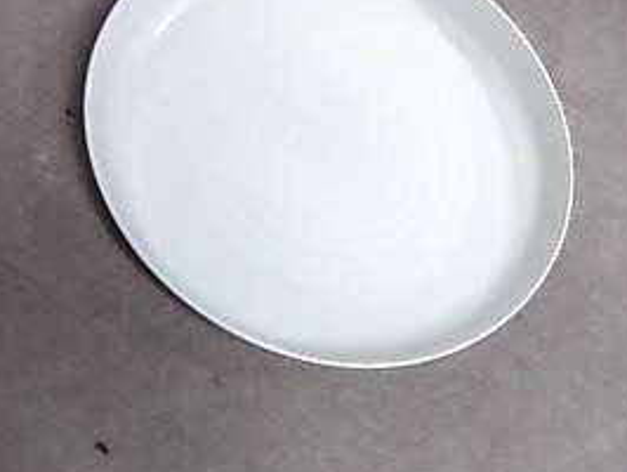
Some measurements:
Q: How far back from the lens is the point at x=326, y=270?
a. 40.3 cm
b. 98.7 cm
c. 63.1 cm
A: a. 40.3 cm
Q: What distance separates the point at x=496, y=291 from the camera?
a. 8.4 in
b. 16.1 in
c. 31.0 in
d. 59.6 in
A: b. 16.1 in
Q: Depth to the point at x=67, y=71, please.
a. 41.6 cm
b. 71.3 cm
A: a. 41.6 cm
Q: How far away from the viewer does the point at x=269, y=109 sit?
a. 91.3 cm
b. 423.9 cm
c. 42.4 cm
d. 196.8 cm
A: c. 42.4 cm
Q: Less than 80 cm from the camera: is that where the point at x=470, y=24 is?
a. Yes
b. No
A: a. Yes
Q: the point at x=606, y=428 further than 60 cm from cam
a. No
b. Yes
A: a. No
